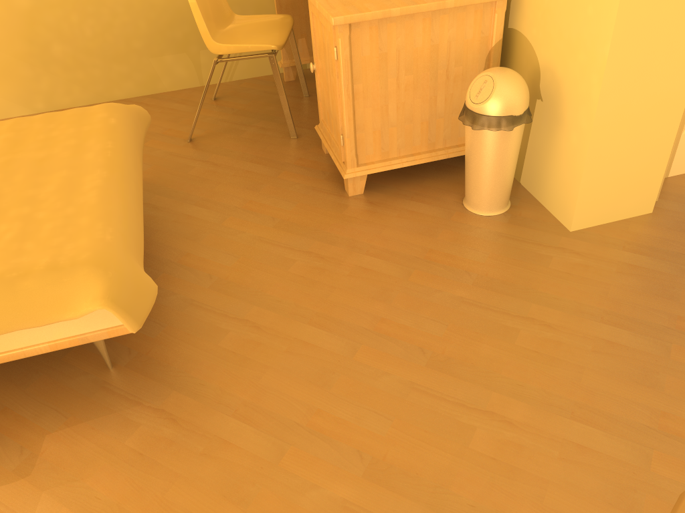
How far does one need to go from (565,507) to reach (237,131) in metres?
2.26

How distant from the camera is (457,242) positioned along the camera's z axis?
7.03 feet

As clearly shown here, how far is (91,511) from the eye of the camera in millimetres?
1407

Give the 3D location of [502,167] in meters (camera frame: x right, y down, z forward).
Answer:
(0.57, -0.32, 2.13)

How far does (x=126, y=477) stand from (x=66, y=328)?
42 centimetres

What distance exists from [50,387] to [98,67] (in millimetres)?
2160

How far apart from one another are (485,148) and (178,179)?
53.0 inches

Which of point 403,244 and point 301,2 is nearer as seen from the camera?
point 403,244

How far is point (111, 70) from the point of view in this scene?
3293 millimetres

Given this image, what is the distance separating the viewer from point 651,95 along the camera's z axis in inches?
74.1

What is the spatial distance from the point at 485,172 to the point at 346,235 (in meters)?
0.55

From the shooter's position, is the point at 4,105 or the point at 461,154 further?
the point at 4,105

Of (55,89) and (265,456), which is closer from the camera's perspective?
(265,456)

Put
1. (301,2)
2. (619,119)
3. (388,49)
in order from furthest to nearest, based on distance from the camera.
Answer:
1. (301,2)
2. (388,49)
3. (619,119)

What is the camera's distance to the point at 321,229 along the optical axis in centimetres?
226

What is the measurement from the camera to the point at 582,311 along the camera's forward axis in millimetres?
1825

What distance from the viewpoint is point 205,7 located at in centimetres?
278

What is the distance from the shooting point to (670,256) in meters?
2.00

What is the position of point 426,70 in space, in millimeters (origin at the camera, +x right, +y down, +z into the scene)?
(313, -695, 2214)

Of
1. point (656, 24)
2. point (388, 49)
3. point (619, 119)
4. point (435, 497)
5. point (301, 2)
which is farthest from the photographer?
point (301, 2)

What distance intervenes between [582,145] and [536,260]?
16.2 inches

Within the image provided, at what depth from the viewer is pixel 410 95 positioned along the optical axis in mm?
2256

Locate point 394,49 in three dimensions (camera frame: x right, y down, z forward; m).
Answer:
(0.19, -0.75, 2.13)
